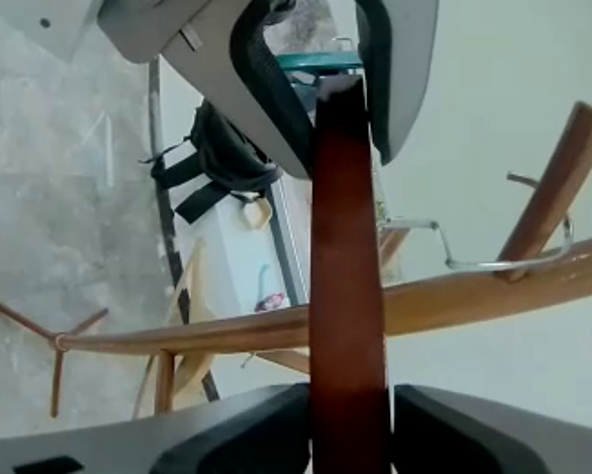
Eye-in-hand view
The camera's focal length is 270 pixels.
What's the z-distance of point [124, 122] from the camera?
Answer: approximately 120.0 cm
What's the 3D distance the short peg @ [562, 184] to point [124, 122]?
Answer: approximately 154.4 cm
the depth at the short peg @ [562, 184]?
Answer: approximately 7.9 cm
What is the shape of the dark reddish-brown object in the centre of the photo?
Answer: It is long, straight and roughly rectangular.
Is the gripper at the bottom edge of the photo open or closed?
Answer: Closed around an object
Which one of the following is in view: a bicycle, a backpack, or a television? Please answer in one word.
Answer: Backpack
